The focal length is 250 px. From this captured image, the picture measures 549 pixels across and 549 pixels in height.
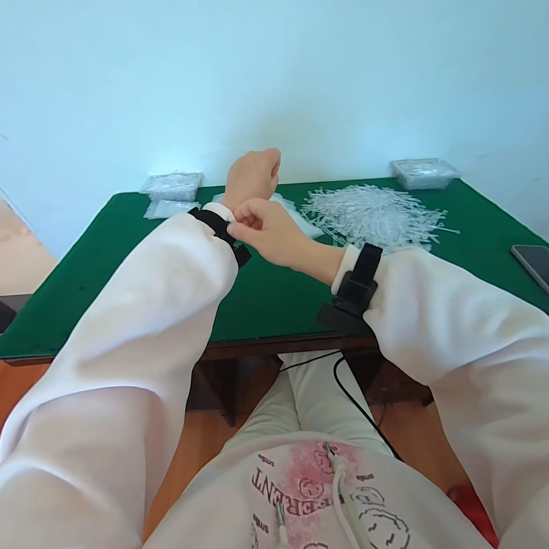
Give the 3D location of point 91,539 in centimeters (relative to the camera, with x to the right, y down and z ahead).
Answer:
(-10.8, 15.6, 14.5)

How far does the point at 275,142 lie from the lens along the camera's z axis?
0.970 m

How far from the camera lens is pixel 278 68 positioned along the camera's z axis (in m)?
0.841

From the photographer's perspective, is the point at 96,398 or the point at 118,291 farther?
the point at 118,291

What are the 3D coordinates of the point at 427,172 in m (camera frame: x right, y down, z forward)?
(0.461, -0.306, 0.740)

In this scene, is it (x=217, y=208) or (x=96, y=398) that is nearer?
(x=96, y=398)

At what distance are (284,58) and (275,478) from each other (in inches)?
42.97

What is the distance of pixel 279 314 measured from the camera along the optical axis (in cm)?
53.4

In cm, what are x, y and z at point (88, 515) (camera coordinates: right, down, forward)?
(-11.2, 14.5, 14.8)

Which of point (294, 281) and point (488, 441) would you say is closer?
point (488, 441)

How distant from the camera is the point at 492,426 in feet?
0.640

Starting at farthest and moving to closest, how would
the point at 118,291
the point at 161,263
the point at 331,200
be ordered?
1. the point at 331,200
2. the point at 161,263
3. the point at 118,291

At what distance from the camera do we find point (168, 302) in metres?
0.238

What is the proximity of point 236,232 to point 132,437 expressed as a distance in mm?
225

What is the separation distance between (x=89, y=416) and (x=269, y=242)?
8.59 inches

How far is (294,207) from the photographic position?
73.3 cm

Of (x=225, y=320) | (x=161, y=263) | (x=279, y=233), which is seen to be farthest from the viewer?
(x=225, y=320)

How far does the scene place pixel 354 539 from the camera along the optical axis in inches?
7.61

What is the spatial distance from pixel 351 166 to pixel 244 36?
21.74 inches

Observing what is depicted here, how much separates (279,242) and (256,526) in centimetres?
26.4

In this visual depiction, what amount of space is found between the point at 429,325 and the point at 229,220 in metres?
0.254

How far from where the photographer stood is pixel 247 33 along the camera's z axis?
79.4cm

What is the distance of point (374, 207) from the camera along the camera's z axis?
69.3cm
